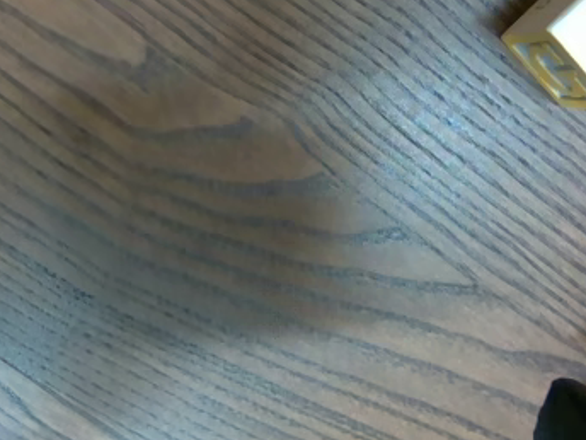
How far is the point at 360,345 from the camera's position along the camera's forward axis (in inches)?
7.73

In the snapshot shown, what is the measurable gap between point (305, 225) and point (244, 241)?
0.021m

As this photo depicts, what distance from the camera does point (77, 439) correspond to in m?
0.198

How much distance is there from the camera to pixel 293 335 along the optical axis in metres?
0.194

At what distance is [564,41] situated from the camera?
0.147 metres

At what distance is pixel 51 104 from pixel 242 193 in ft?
0.221

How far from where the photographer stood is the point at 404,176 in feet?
0.601

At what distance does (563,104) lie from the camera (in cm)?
17.9

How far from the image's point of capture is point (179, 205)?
181 mm

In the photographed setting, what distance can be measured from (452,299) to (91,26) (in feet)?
0.486

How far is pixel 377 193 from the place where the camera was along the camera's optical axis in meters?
0.184

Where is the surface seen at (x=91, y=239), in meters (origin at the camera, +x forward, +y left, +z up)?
(0.181, 0.068, -0.007)

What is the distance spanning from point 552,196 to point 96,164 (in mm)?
149

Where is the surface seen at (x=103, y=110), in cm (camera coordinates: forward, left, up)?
(17.2, 6.1, 3.5)

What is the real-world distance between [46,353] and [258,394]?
77 mm

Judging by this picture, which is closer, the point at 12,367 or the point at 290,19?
the point at 290,19

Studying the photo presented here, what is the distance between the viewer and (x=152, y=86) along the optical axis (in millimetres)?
171

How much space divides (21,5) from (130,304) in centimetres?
10.2

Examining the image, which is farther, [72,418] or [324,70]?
[72,418]

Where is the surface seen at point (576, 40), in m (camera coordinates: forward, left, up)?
(0.147, -0.072, 0.046)
